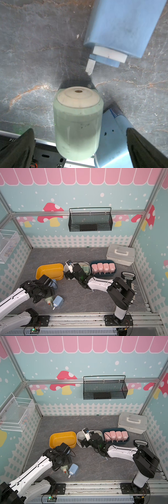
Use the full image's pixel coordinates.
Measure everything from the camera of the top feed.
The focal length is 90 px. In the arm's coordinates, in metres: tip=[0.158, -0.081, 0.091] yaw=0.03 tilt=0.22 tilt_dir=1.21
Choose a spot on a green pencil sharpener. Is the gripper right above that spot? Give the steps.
Green pencil sharpener: pixel (77, 116)
Going straight down, the gripper lands at: (79, 134)
Gap right in the picture ≈ -0.002 m
Gap up in the picture ≈ 0.024 m
Picture right, in the arm's axes = (cos(yaw), sin(yaw)) = (cos(0.03), sin(0.03)) = (1.000, 0.030)
Picture up, in the arm's axes = (-sin(yaw), cos(yaw)) = (-0.030, 1.000)
Move = gap right × picture right + gap up × picture up = -0.002 × (1.000, 0.030) + 0.024 × (-0.030, 1.000) = (-0.003, 0.024) m
Target = tip + move = (0.158, -0.081) + (-0.003, 0.024) = (0.155, -0.057) m
Distance to move = √((-0.003)² + 0.024²) = 0.024 m
Lined up (within 0.02 m)? 0.024 ≥ 0.02, so no
